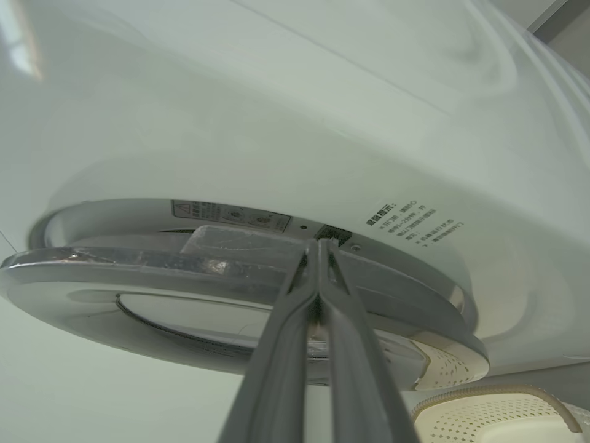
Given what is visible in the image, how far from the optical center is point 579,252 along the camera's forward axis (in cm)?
16.7

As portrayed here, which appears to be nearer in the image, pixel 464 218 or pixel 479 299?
pixel 464 218

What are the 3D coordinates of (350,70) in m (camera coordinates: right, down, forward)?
(0.025, -0.067, 0.137)

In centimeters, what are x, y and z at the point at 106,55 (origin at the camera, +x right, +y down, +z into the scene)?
(-7.0, -6.2, 11.7)

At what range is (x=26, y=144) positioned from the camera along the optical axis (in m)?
0.153

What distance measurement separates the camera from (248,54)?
12.1cm

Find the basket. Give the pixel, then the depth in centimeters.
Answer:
(497, 400), 34.7 centimeters

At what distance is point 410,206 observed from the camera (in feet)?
0.505

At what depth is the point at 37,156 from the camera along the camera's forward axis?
0.158m

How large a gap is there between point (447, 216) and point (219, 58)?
5.11 inches

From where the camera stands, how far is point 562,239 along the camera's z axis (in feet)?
0.527

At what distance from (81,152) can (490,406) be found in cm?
48.7

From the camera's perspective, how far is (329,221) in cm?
16.4

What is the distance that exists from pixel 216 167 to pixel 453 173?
11.3 centimetres

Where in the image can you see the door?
(128, 261)

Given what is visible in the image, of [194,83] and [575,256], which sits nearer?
[194,83]

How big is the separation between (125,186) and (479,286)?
23.0 cm

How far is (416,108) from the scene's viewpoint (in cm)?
14.6
